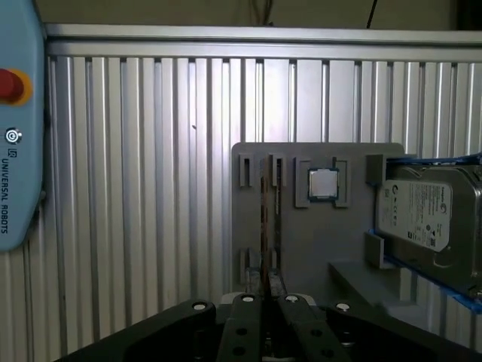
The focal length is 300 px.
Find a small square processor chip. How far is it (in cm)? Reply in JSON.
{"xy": [323, 184], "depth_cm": 34.0}
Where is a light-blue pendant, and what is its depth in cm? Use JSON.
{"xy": [19, 136], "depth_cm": 30.8}
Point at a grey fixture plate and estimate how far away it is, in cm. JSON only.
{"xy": [300, 249], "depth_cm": 35.6}
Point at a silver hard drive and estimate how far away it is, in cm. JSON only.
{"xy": [428, 219], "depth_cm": 26.2}
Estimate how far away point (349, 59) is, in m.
0.35
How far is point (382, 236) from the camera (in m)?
0.34
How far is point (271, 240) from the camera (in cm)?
34.9
